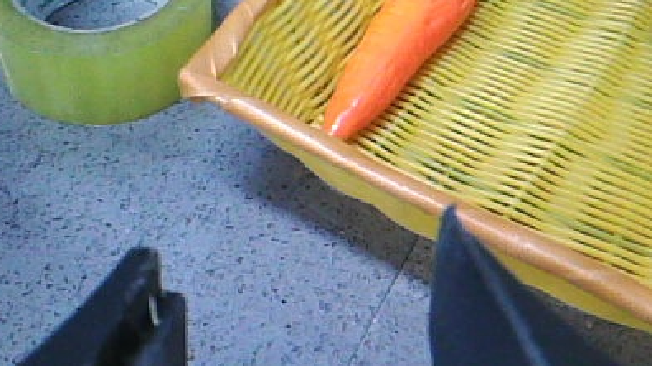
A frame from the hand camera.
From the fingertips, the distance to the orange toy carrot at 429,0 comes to 29.0 cm.
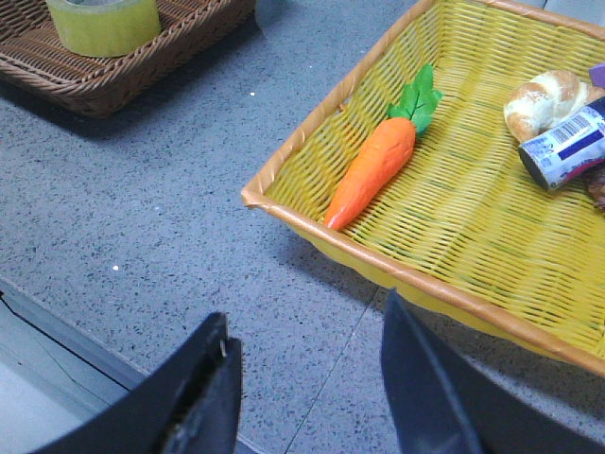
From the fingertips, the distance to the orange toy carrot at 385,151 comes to 28.9 cm.
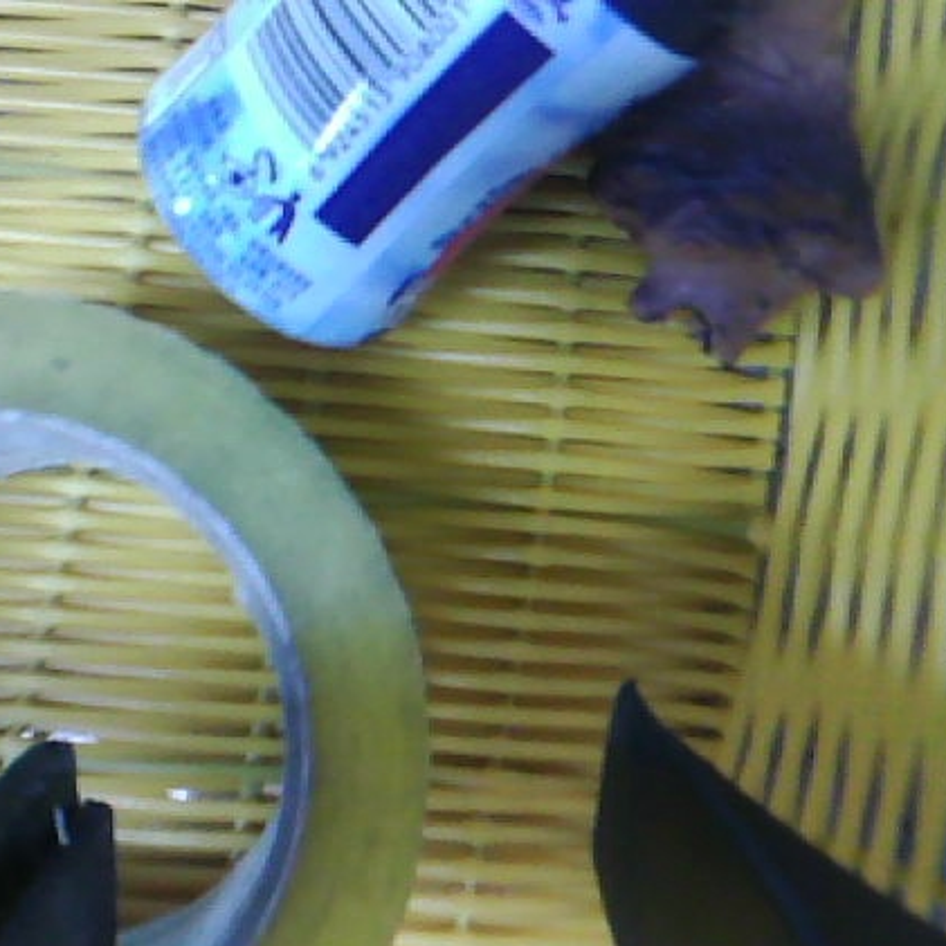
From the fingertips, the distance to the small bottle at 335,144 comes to 8.0 cm.
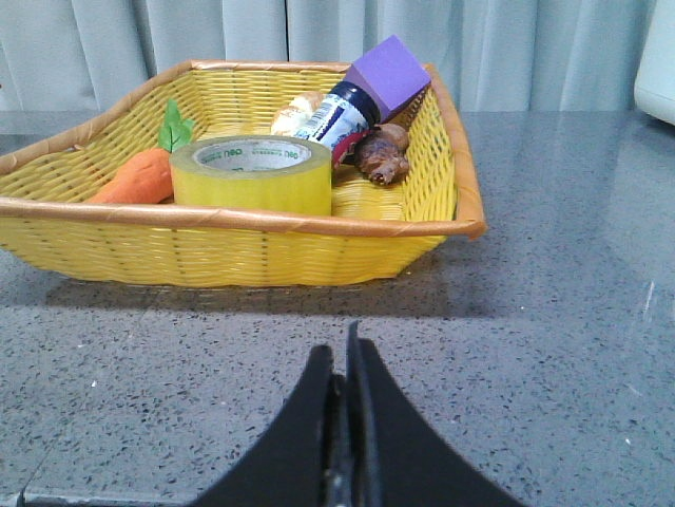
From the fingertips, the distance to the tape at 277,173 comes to 22.1 cm.
